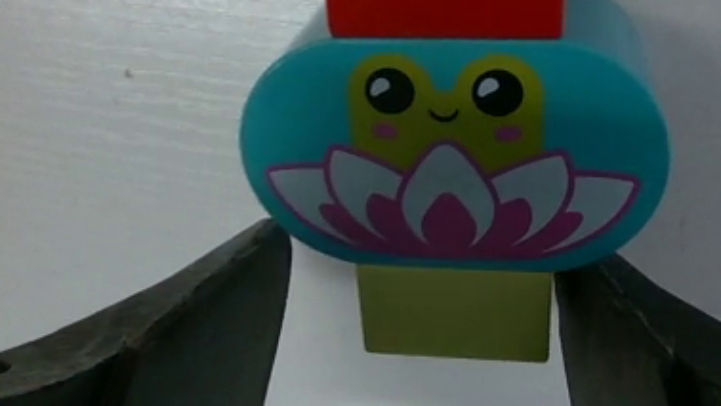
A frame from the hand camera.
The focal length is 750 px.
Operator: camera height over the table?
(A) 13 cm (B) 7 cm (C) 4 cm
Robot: (A) 13 cm
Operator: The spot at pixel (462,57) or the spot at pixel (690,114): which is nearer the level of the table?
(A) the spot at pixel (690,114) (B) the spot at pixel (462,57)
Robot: (A) the spot at pixel (690,114)
